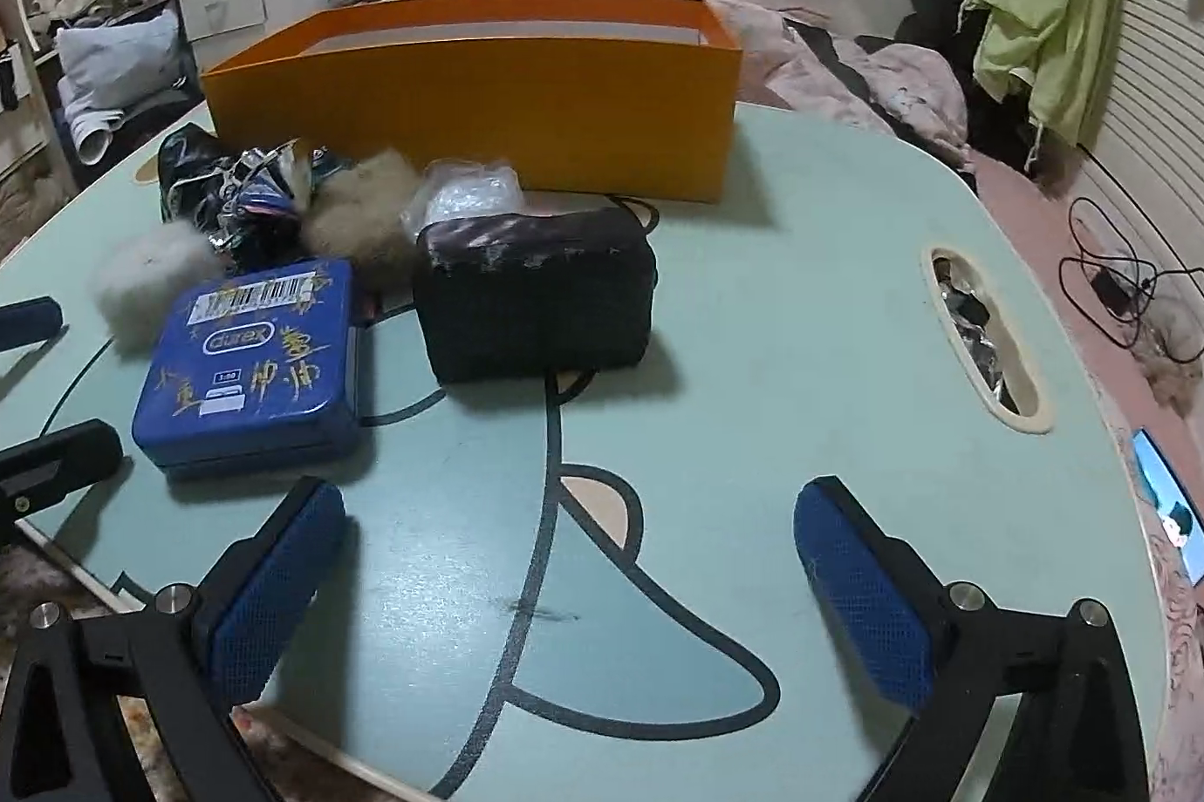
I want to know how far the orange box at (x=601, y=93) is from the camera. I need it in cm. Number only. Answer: 18.3
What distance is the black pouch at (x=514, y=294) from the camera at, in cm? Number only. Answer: 12.4
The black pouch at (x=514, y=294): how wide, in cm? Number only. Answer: 5.7
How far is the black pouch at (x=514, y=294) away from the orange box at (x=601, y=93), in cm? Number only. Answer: 10.1
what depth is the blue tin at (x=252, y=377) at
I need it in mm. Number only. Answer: 115
